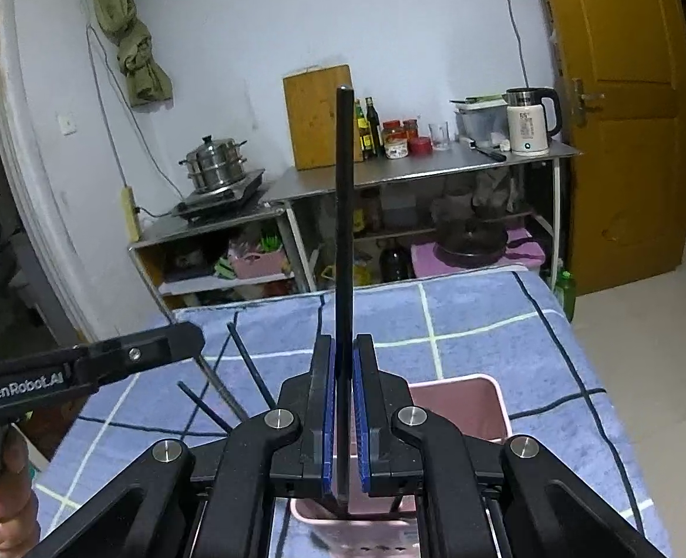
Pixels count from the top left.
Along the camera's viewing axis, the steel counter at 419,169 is 1.21 meters out.
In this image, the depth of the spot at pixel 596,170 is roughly 1.15 meters.
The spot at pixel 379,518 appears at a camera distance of 0.20 meters.
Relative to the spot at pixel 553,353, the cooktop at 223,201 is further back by 0.89 meters.
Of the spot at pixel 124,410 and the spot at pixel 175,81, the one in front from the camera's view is the spot at pixel 124,410.
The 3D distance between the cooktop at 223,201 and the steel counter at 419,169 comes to 0.72 meters.
